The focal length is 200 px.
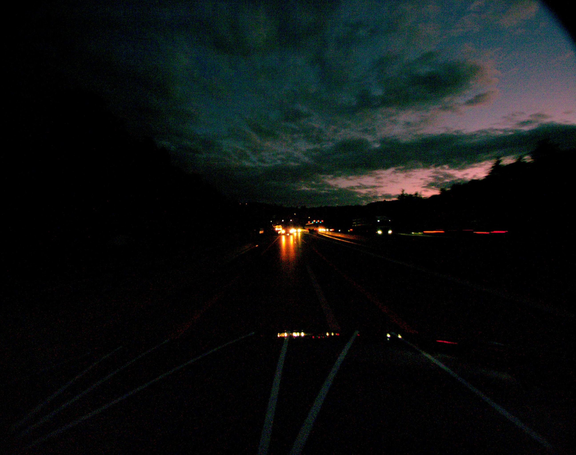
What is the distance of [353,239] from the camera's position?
1816 cm

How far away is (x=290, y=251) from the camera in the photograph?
47.1 feet

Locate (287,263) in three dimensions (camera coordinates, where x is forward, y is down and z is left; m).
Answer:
(9.42, 1.57, 0.09)

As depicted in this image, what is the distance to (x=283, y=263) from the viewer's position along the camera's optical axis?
9463 millimetres

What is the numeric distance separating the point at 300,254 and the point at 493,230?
94.0ft

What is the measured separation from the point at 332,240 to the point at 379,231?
19929 millimetres

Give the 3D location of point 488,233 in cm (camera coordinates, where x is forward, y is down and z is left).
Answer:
(2645, 44, -2608)

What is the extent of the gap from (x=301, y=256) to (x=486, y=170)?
47.9m

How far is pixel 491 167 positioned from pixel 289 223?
1595 inches

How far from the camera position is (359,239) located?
1654 centimetres

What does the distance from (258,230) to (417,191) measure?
2316 inches

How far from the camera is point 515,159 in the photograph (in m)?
37.3

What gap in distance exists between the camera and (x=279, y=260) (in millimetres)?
10549

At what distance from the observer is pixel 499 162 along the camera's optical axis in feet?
123

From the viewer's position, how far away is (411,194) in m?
78.0

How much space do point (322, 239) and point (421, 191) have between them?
6153 cm

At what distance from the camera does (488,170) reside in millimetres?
38312

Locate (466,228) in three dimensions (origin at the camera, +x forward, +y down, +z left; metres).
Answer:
(29.82, -0.21, -26.09)
